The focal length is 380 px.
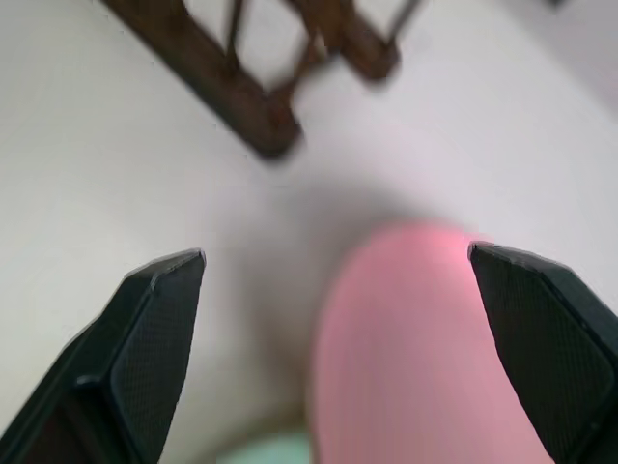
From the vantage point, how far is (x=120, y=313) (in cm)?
6.4

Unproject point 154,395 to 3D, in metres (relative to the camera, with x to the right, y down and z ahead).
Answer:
(-0.027, 0.029, 0.068)

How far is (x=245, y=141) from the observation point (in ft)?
0.692

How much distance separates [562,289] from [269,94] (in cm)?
18.3

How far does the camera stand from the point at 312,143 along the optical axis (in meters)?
0.231

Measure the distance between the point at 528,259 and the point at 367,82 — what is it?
0.722 ft

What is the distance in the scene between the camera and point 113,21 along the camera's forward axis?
22.4cm

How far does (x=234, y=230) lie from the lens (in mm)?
193

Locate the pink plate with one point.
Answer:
(425,359)

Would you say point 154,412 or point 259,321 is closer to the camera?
point 154,412

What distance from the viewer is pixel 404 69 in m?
0.292

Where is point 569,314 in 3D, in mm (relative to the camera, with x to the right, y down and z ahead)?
(45, 14, 64)

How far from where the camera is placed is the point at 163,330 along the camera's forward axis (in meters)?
0.073

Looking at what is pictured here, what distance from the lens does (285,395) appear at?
166mm

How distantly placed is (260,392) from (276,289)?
0.047m

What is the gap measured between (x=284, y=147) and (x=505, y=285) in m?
0.148

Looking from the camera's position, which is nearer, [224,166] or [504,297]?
[504,297]
